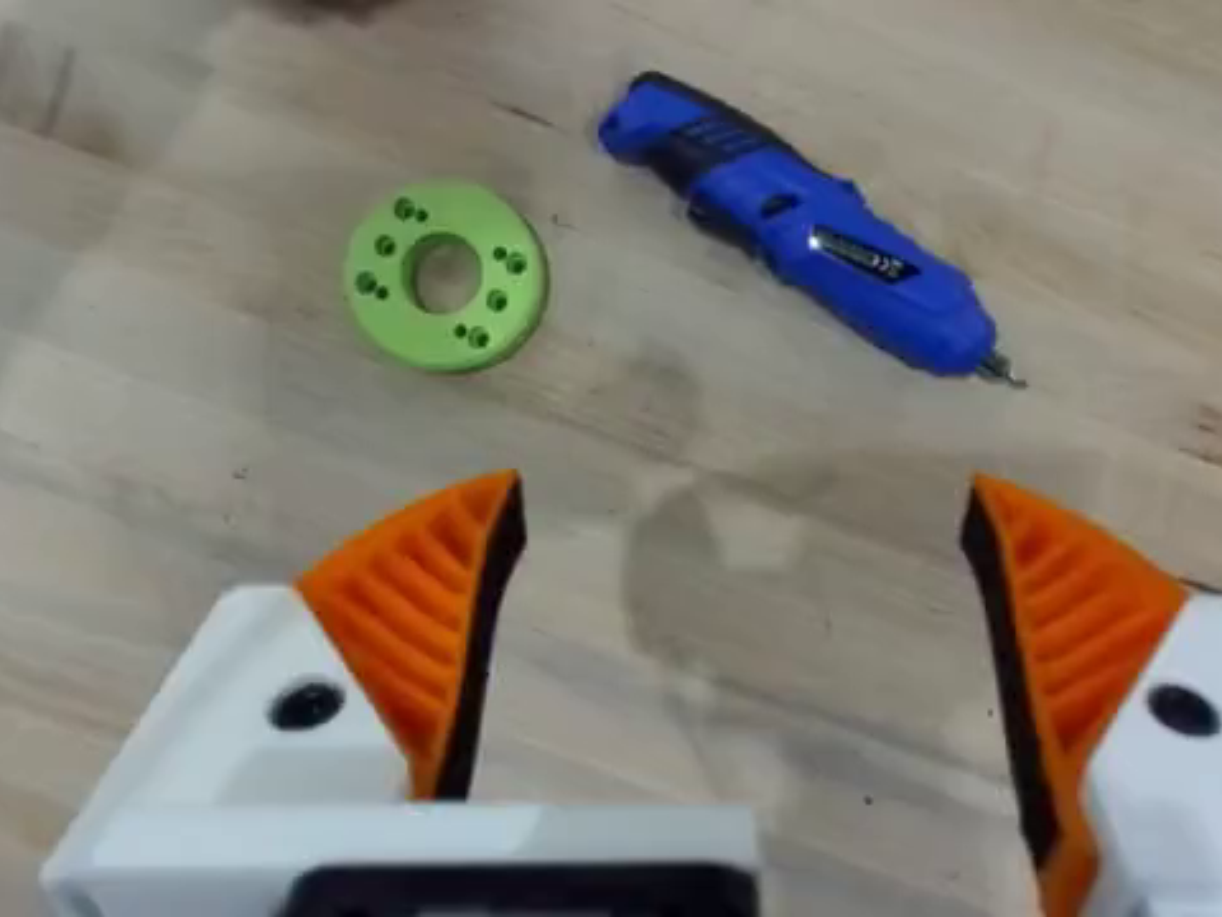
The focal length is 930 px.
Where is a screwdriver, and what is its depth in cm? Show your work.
Pixel: (803, 227)
Opposite edges: (617, 97), (1006, 363)
Span in the image = √((1006 − 617)² + (363 − 97)²) = 471 px
Actual span ≈ 21.8 cm
Distance from the camera = focal length × actual span ÷ span in the image = 930 × 21.8 ÷ 471 = 43.0 cm
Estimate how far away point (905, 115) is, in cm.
45.0
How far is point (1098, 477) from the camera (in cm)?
44.6
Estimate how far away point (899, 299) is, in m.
0.40
